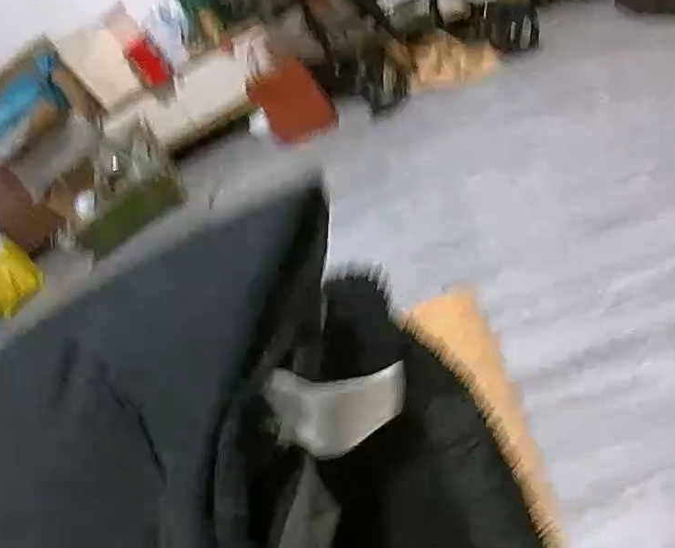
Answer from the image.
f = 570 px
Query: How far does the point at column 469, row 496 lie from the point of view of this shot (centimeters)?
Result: 24 cm or so.
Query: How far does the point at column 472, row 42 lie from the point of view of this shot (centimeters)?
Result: 207 cm or so.
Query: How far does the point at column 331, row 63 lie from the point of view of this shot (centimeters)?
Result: 209 cm or so.
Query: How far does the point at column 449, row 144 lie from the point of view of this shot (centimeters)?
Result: 167 cm or so.
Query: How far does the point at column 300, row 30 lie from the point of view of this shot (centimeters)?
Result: 200 cm or so.
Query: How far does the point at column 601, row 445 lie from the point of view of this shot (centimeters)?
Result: 79 cm or so.
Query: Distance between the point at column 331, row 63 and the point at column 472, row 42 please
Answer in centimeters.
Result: I get 55 cm.
